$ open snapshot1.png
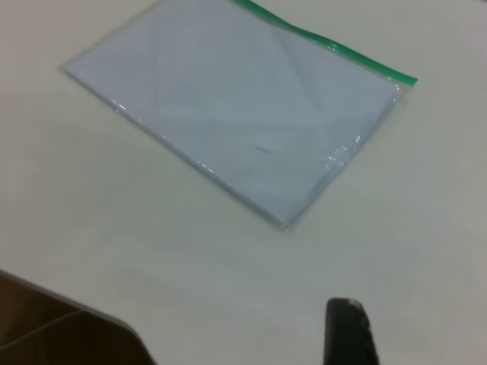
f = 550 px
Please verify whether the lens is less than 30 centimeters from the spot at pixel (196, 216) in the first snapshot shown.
no
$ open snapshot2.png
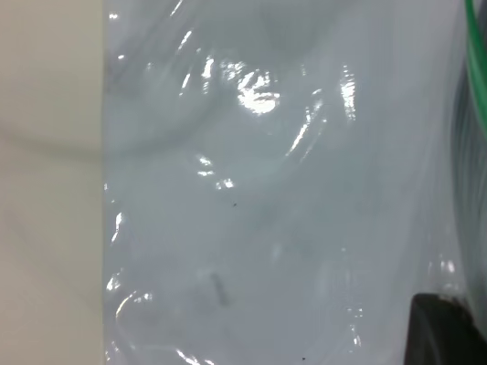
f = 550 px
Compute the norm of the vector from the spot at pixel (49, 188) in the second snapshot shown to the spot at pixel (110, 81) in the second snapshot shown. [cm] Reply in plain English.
The distance separating the spot at pixel (49, 188) in the second snapshot shown and the spot at pixel (110, 81) in the second snapshot shown is roughly 6.1 centimeters.
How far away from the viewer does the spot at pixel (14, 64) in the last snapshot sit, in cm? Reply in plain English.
The camera sees the spot at pixel (14, 64) in the last snapshot at a depth of 30.4 centimeters.
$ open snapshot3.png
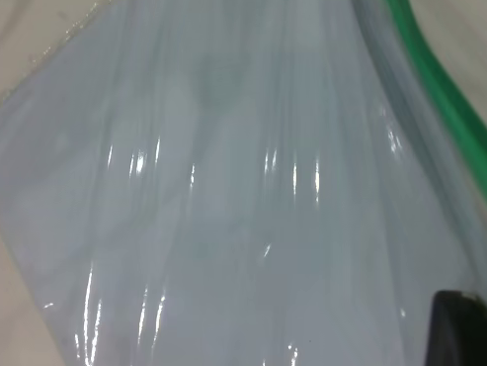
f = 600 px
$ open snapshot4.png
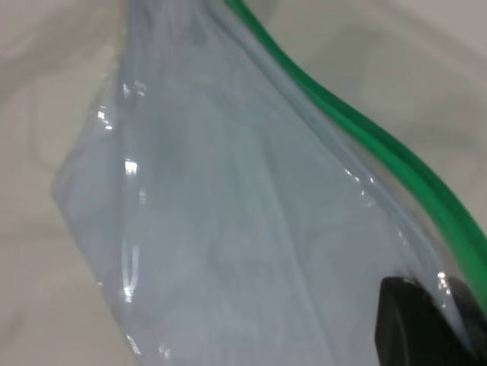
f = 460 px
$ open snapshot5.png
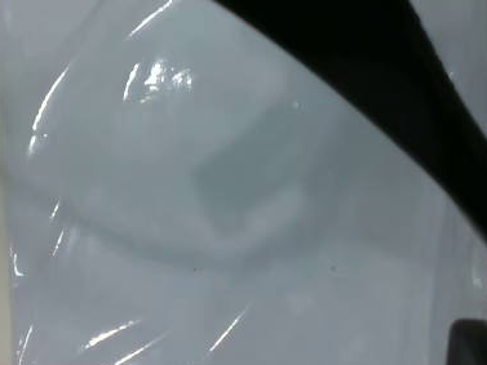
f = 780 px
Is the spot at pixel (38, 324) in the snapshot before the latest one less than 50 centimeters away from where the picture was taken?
yes
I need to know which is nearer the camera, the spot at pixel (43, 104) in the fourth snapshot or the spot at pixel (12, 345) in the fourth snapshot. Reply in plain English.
In the comparison between the spot at pixel (43, 104) in the fourth snapshot and the spot at pixel (12, 345) in the fourth snapshot, the closer to the camera is the spot at pixel (12, 345) in the fourth snapshot.
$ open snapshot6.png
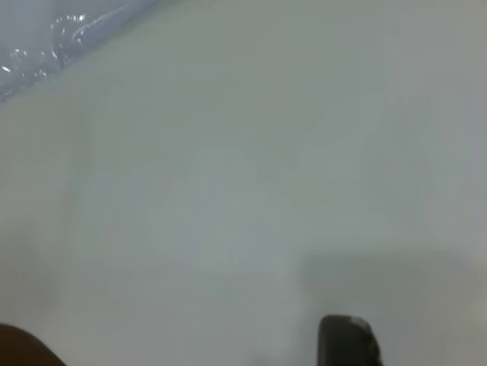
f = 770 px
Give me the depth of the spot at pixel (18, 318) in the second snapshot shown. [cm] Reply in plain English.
From where the picture was taken, the spot at pixel (18, 318) in the second snapshot shown is about 27.0 centimeters away.
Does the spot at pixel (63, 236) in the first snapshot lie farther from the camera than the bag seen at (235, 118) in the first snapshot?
no
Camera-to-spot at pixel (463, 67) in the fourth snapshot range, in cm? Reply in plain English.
Seen from the camera, the spot at pixel (463, 67) in the fourth snapshot lies at a depth of 26.5 centimeters.
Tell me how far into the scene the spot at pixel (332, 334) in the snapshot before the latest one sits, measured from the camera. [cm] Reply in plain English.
The photo places the spot at pixel (332, 334) in the snapshot before the latest one at a depth of 24.9 centimeters.
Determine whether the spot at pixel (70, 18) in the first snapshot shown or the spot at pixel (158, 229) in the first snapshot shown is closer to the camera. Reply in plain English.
In the comparison between the spot at pixel (70, 18) in the first snapshot shown and the spot at pixel (158, 229) in the first snapshot shown, the closer to the camera is the spot at pixel (158, 229) in the first snapshot shown.
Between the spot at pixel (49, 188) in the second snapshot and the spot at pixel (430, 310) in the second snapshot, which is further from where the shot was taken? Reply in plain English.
Of the spot at pixel (430, 310) in the second snapshot and the spot at pixel (49, 188) in the second snapshot, the one with the larger depth is the spot at pixel (49, 188) in the second snapshot.
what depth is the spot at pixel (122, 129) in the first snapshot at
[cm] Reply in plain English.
Along the camera's viewing axis, the spot at pixel (122, 129) in the first snapshot is 57.7 centimeters out.
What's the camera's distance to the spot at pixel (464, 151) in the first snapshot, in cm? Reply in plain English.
The spot at pixel (464, 151) in the first snapshot appears at a camera distance of 58.2 centimeters.
